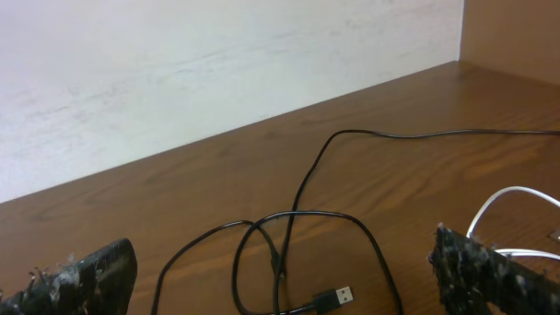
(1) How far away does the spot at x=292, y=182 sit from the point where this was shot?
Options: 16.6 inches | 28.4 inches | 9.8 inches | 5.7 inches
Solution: 16.6 inches
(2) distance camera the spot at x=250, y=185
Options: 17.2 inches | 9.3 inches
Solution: 17.2 inches
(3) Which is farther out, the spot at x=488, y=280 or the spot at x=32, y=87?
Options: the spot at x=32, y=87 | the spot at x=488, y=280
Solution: the spot at x=32, y=87
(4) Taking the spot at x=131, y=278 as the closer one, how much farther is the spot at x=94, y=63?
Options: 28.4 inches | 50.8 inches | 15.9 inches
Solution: 15.9 inches
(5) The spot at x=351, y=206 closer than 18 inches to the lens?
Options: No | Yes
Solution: Yes
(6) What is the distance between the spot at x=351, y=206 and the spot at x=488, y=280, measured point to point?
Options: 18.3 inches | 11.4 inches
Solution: 11.4 inches
